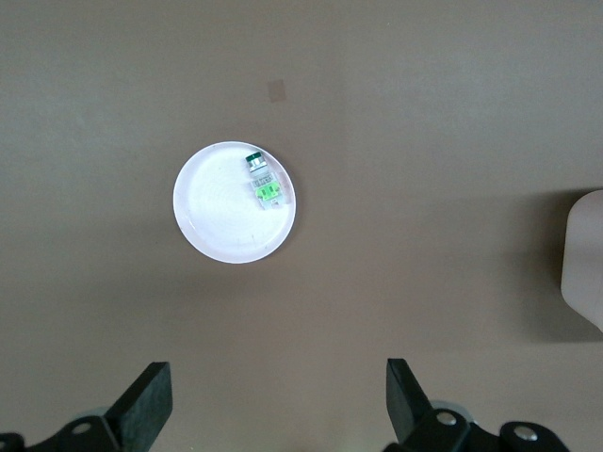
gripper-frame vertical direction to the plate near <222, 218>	up
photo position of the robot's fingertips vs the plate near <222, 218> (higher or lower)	lower
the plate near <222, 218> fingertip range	16.7in
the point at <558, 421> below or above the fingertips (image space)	below
